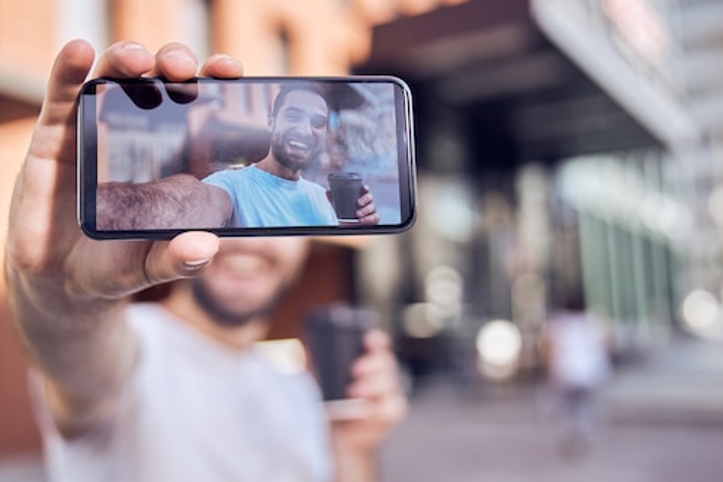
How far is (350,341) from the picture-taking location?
238cm

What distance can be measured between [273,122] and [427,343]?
53.3ft

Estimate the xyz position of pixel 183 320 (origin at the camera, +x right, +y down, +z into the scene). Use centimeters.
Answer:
(-53, 23, 228)

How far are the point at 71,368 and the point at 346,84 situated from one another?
0.75 meters

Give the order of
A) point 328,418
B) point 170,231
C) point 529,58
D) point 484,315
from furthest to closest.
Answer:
point 484,315
point 529,58
point 328,418
point 170,231

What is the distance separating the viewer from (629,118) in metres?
17.0

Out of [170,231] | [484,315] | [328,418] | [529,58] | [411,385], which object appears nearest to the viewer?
[170,231]

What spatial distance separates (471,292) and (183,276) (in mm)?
19613

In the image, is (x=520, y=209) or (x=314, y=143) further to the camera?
(x=520, y=209)

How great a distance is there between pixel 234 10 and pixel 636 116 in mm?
8797

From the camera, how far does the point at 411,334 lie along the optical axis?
684 inches

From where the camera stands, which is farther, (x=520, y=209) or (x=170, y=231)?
(x=520, y=209)

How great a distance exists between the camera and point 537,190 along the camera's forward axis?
23681 mm

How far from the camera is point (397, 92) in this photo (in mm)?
1269

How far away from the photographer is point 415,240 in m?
18.1

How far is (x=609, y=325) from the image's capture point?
88.8 feet

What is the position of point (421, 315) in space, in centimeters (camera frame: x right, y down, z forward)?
(140, 174, 1798)

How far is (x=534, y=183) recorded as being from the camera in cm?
2365

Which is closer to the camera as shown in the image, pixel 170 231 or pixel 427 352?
pixel 170 231

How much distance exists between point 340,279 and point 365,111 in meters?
15.5

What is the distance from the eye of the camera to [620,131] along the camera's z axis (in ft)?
59.3

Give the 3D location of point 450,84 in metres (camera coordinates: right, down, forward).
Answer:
(1.73, -3.02, 15.02)

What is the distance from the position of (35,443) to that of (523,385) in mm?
10085
